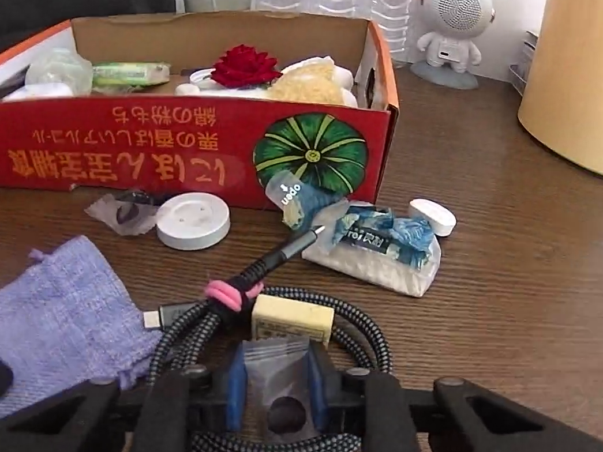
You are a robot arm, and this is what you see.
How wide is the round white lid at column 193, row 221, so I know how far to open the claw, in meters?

0.039m.

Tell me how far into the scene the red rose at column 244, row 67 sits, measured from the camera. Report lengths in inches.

13.4in.

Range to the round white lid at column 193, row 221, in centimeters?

22.5cm.

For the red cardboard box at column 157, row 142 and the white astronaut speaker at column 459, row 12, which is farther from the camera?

The white astronaut speaker.

